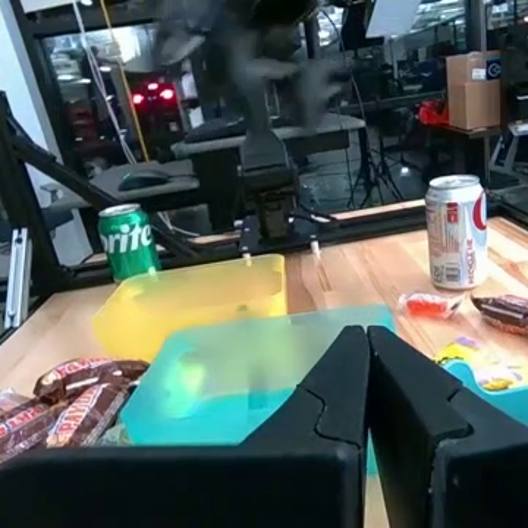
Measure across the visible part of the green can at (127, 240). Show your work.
Real span ≈ 6.2 cm
Edges: (105, 247), (151, 233)
Span in the image = √((151 − 105)² + (247 − 233)²) = 48 px
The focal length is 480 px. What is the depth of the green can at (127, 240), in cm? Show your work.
Depth = focal length × real span ÷ span in the image = 480 × 6.2 ÷ 48 = 62.0 cm
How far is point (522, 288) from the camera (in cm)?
53.3
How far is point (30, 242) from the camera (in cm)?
69.9
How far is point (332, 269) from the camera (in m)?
0.670
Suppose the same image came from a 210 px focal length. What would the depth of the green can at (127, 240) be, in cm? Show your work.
Depth = focal length × real span ÷ span in the image = 210 × 6.2 ÷ 48 = 27.1 cm
